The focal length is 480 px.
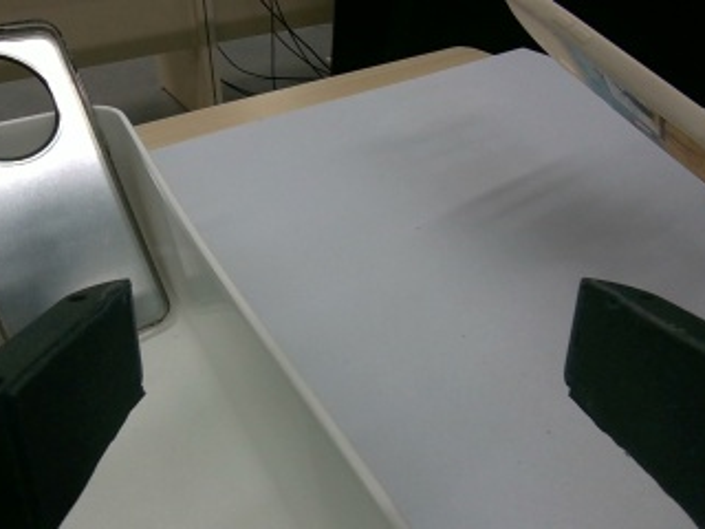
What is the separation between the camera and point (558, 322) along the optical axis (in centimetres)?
28.5

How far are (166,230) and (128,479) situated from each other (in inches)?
4.28

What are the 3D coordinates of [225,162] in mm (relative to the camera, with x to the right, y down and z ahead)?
(-106, -85, 392)

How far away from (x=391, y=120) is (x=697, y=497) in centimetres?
43.2

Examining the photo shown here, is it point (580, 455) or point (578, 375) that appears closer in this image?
point (578, 375)

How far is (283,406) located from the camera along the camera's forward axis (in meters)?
0.142

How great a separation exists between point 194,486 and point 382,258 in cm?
17.5

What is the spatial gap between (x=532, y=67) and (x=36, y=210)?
564 mm

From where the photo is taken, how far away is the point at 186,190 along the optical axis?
356mm

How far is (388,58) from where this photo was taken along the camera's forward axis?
1543 mm

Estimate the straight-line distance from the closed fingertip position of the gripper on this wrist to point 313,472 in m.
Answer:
0.061

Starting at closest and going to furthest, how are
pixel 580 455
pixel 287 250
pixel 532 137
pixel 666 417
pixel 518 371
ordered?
pixel 666 417 < pixel 580 455 < pixel 518 371 < pixel 287 250 < pixel 532 137

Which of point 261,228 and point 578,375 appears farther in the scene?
point 261,228

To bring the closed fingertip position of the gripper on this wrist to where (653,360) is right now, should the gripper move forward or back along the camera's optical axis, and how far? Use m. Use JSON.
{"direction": "back", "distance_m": 0.034}

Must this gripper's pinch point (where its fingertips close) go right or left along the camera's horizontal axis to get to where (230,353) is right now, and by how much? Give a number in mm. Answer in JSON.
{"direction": "left", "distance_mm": 48}

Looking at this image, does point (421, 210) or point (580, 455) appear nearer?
point (580, 455)

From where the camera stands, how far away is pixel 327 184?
0.378m

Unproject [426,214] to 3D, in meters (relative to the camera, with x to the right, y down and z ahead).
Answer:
(0.053, -0.036, 0.355)

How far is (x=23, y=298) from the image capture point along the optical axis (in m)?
0.219

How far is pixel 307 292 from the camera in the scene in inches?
11.29

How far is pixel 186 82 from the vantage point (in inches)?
71.27

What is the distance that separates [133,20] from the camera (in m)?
1.425

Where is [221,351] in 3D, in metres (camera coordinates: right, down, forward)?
(-0.055, 0.037, 0.197)

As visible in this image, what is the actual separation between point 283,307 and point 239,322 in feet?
0.401

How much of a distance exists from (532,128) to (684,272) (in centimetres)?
19.9

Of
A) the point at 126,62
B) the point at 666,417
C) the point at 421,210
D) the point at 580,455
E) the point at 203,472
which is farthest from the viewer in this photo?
the point at 126,62

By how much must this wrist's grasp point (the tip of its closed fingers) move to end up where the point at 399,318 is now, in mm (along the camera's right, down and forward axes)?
(26, 23, 163)
